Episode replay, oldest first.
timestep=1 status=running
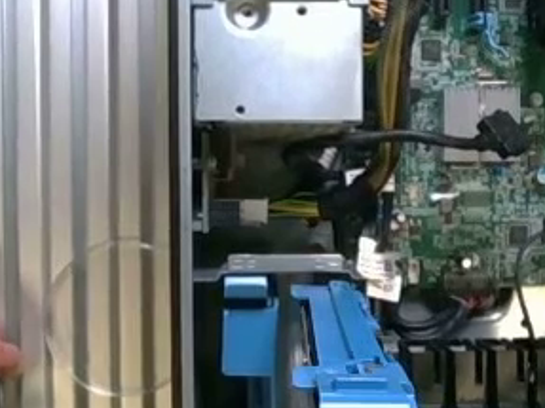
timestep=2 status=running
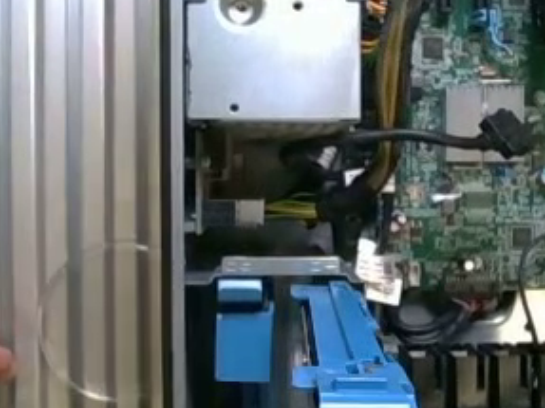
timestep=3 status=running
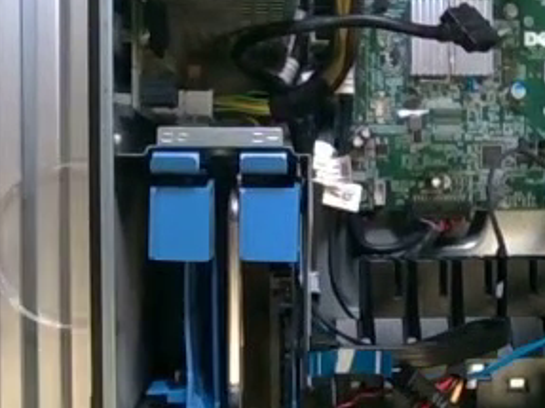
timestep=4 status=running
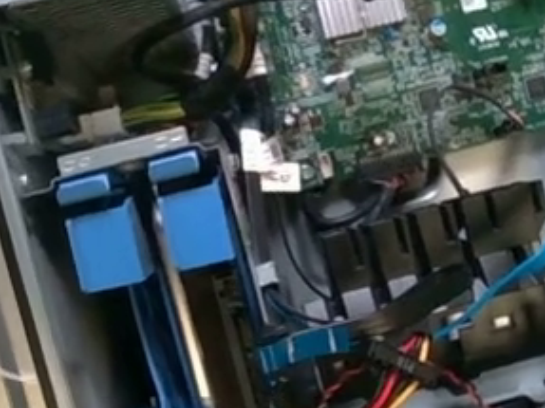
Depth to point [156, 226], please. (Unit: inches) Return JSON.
{"estimate_in": 10.5}
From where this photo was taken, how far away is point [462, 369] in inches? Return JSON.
{"estimate_in": 12.3}
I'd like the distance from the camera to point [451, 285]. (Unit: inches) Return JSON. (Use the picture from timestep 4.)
{"estimate_in": 9.9}
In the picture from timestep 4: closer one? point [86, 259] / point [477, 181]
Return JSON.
{"estimate": "point [86, 259]"}
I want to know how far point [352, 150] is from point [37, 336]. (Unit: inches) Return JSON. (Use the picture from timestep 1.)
{"estimate_in": 8.7}
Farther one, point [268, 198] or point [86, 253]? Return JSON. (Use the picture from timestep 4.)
{"estimate": "point [268, 198]"}
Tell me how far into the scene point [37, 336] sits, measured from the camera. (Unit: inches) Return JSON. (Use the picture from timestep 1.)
{"estimate_in": 18.0}
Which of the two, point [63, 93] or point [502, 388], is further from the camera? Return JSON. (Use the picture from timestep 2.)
{"estimate": "point [63, 93]"}
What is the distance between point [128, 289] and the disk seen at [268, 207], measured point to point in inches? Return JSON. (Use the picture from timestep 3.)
{"estimate_in": 2.5}
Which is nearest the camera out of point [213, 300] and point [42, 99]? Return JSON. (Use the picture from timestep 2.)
{"estimate": "point [213, 300]"}
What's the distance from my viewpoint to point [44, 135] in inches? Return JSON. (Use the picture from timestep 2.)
{"estimate_in": 17.6}
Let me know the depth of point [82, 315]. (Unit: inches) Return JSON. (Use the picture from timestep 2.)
{"estimate_in": 17.6}
